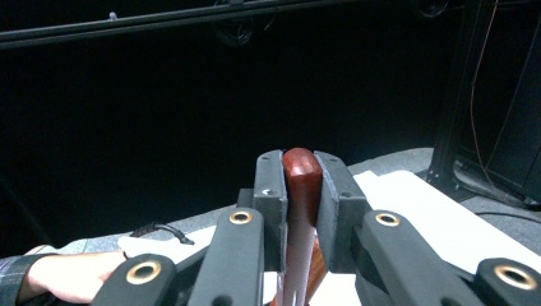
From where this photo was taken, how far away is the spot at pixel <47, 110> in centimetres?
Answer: 87.3
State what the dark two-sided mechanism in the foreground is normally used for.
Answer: It is a gripper, normally used for grasping and holding objects.
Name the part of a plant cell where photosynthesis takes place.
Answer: Photosynthesis takes place in the chloroplasts.
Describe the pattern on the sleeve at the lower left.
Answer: The sleeve has a plaid, checked pattern.
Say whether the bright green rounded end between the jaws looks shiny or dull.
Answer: The rounded end between the jaws is red-brown rather than bright green, and it looks shiny.
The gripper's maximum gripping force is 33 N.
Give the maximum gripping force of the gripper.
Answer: The gripper's maximum gripping force is 33 N.
